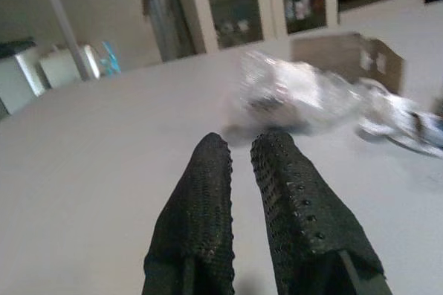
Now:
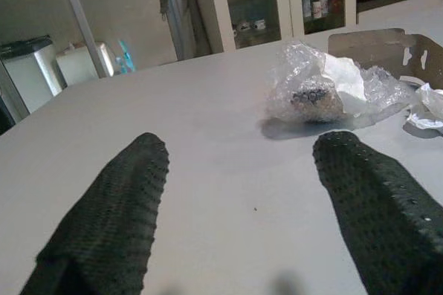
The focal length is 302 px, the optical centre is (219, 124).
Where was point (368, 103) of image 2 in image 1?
[322, 109]
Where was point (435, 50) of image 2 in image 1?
[389, 53]
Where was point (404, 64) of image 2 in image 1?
[362, 66]
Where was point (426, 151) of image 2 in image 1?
[373, 157]
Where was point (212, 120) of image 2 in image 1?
[177, 126]
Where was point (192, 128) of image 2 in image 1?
[156, 134]
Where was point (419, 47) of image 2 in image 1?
[375, 51]
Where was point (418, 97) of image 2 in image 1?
[370, 103]
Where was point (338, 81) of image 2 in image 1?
[291, 88]
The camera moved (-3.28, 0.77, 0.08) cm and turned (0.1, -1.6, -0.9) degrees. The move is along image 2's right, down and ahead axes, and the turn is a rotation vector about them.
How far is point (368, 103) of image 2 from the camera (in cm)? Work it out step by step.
Same point in image 1: (322, 109)
Lens distortion: small
Corrected for the turn = (322, 109) rotated by (-0.1, 1.6, 0.9) degrees = (332, 111)
Disparity in x = 332 − 368 = -36 px
Pixels from centre = 332 − 219 = 113 px
Depth = (focal length × move right − pixels from centre × move ahead) / disparity = (302 × (-3.28) − 113 × 0.08) / (-36) = (-990.56 − 9.04) / (-36) = -999.6 / (-36) = 27.8 cm
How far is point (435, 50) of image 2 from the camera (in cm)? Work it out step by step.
Same point in image 1: (389, 53)
Lens distortion: small
Corrected for the turn = (389, 53) rotated by (-0.1, 1.6, 0.9) degrees = (401, 55)
Disparity in x = 401 − 435 = -34 px
Pixels from centre = 401 − 219 = 182 px
Depth = (focal length × move right − pixels from centre × move ahead) / disparity = (302 × (-3.28) − 182 × 0.08) / (-34) = (-990.56 − 14.56) / (-34) = -1005.12 / (-34) = 29.6 cm
